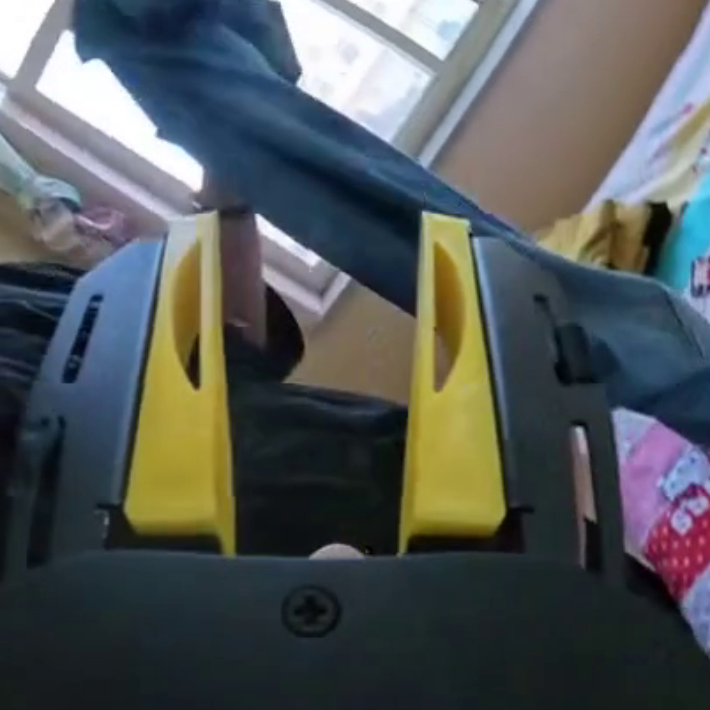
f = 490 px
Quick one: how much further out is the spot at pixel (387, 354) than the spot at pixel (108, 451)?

57.7 in

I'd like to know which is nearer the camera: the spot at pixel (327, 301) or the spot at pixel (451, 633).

the spot at pixel (451, 633)

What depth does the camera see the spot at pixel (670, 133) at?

28.3 in

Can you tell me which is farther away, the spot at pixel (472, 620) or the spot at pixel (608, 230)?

the spot at pixel (608, 230)

